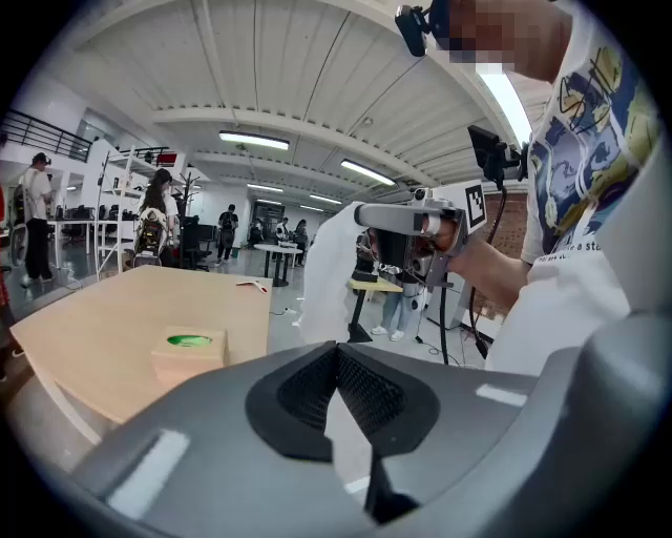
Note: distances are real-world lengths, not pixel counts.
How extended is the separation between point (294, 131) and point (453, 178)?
3057mm

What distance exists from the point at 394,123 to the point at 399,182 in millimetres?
1774

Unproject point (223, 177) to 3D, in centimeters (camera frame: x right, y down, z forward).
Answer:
(-362.6, -288.3, 404.4)

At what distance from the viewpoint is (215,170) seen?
370.4 cm

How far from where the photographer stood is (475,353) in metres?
1.576

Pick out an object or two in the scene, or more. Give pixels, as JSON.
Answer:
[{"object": "tissue", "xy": [331, 274]}, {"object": "box", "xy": [190, 351]}]

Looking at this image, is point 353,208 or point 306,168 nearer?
point 353,208

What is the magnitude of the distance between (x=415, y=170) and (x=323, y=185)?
8.569 feet

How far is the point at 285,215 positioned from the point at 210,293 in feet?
14.539

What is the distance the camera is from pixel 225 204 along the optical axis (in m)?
4.372

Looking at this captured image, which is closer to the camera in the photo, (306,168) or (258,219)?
(306,168)

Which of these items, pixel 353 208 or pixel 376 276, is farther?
pixel 376 276

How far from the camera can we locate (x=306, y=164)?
3454 millimetres

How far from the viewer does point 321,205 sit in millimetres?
4744

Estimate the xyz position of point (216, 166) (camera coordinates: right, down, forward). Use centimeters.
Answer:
(-339.8, -285.9, 342.7)

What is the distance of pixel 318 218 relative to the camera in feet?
16.188

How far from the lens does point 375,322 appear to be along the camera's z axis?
2.227m

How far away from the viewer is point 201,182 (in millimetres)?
3965
